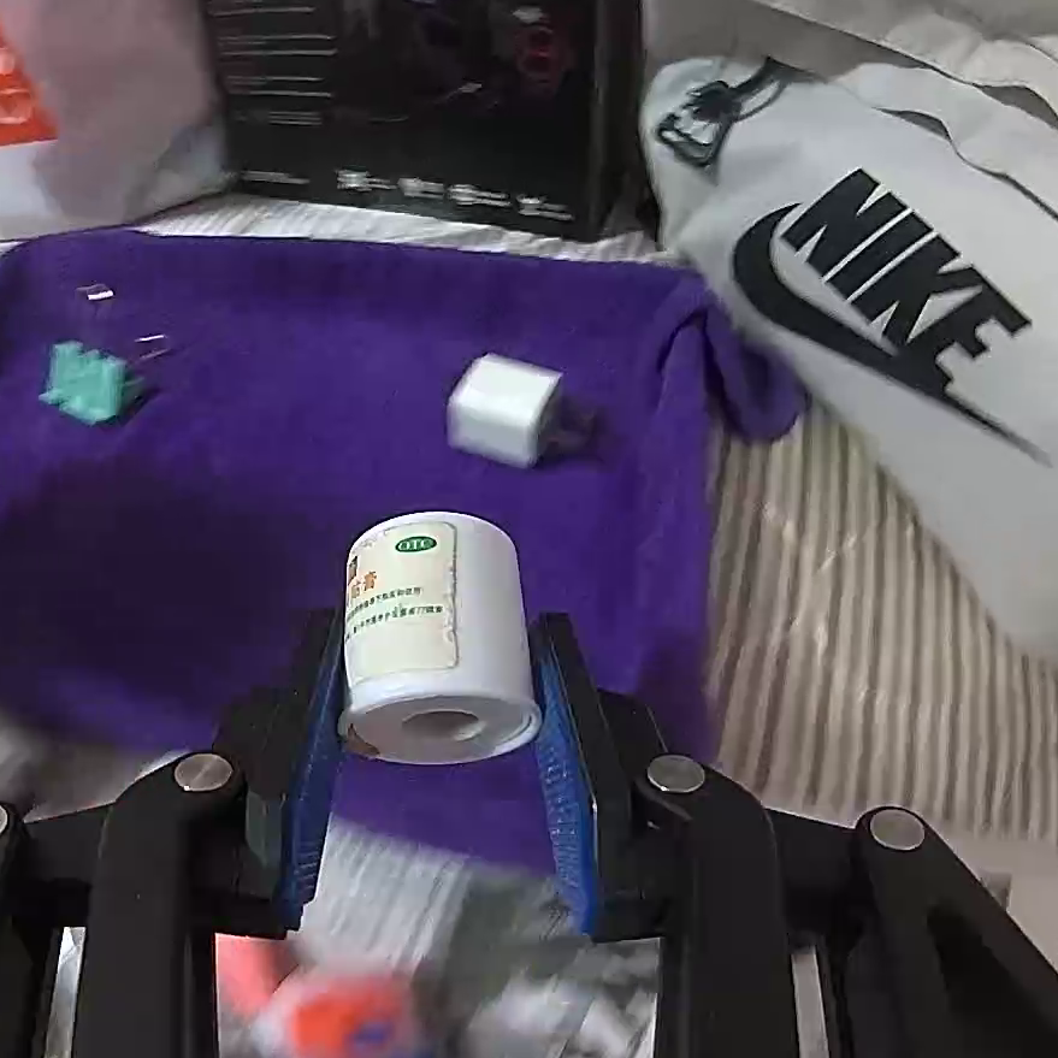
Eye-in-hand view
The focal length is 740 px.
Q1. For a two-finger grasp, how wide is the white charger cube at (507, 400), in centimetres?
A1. 3.5 cm

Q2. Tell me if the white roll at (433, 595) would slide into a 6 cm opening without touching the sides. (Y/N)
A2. Y

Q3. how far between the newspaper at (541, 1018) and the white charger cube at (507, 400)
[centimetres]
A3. 18.3 cm

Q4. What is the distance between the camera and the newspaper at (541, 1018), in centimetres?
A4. 14.0 cm

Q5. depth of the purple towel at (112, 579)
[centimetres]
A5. 23.1 cm

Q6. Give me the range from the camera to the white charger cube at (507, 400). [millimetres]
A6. 239 mm

